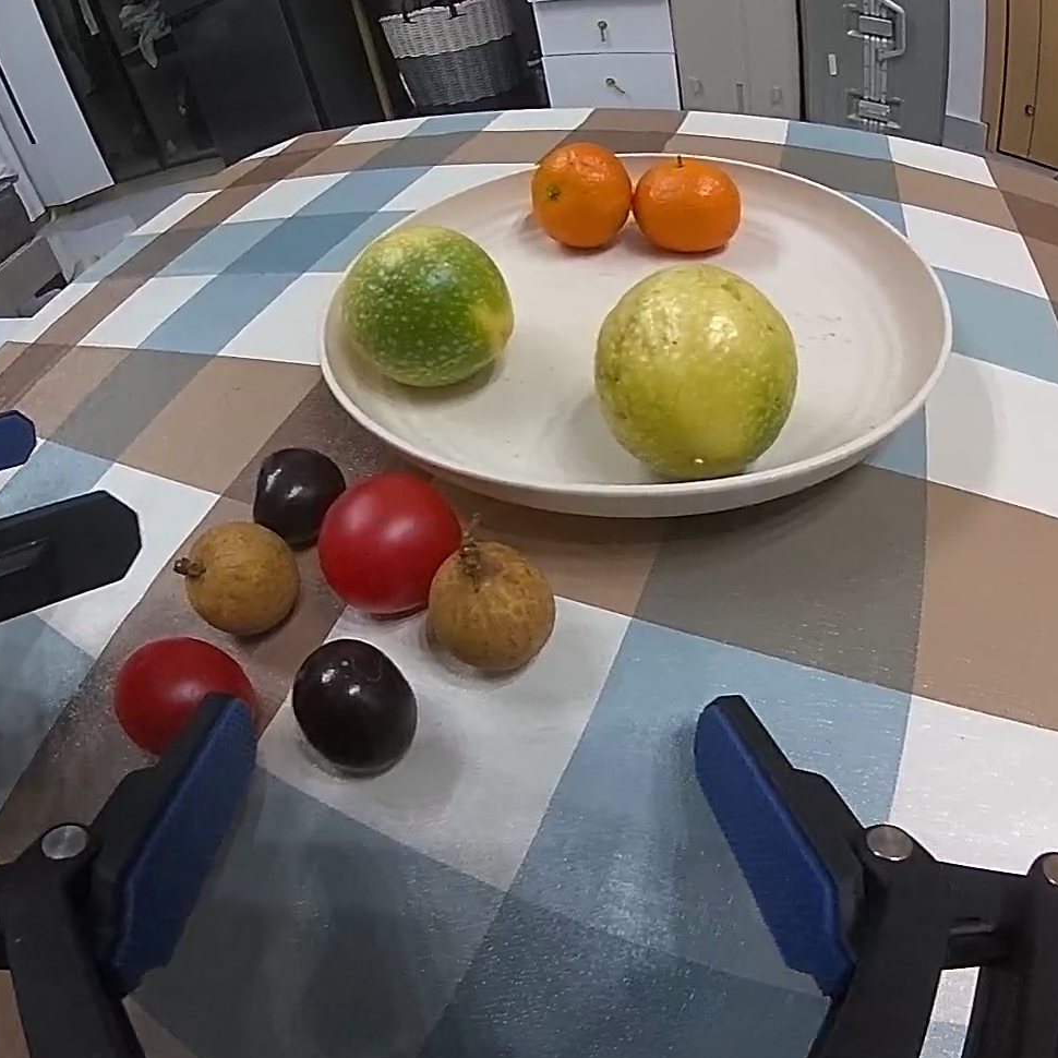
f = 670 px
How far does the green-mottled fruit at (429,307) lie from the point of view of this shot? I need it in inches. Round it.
Somewhere near 8 in.
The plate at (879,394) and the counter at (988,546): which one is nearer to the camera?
The counter sits closer.
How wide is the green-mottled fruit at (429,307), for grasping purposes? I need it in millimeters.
It measures about 56 mm.
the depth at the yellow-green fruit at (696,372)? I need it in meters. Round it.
The depth is 0.14 m.
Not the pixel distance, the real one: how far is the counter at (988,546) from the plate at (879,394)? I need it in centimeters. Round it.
Just about 6 cm.
